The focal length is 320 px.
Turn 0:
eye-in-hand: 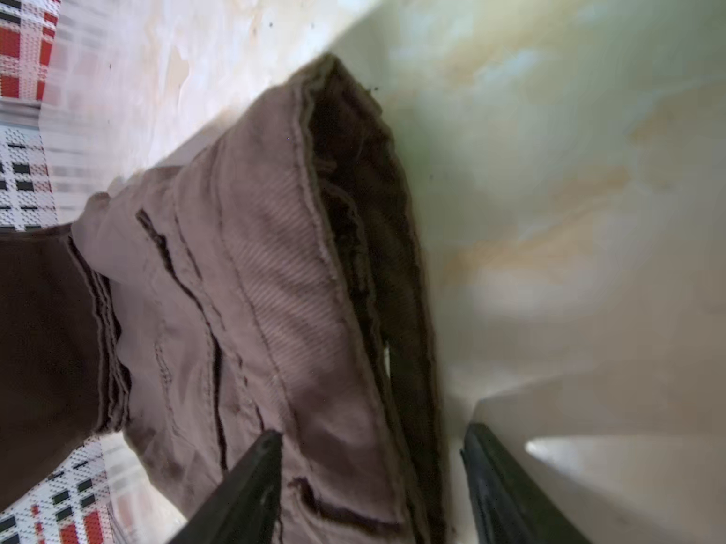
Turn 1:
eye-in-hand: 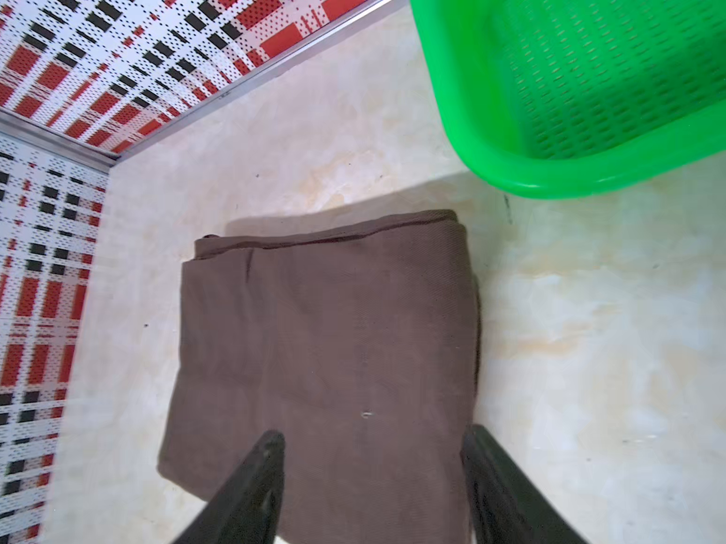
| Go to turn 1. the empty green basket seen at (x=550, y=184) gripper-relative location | Right 8.2 centimeters, then up 5.8 centimeters, then forward 8.6 centimeters |
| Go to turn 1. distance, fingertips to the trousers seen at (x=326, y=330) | 17.7 centimeters |
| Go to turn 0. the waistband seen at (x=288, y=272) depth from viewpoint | 8.6 centimeters |
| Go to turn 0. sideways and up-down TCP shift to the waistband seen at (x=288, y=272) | Left 2.3 centimeters, then up 5.0 centimeters |
